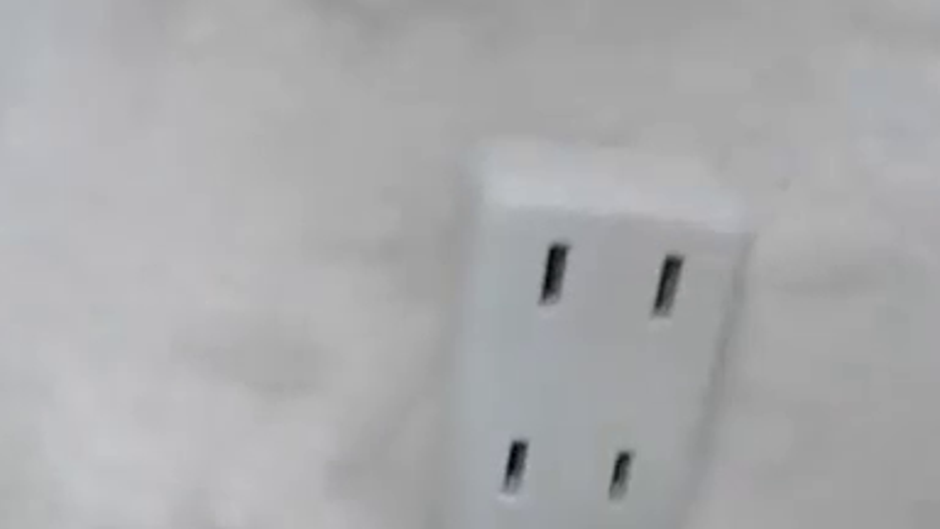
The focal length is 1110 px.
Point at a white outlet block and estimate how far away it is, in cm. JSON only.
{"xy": [586, 375], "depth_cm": 12.6}
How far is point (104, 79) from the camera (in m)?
0.109
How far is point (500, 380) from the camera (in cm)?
12.5
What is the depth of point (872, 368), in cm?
12.9
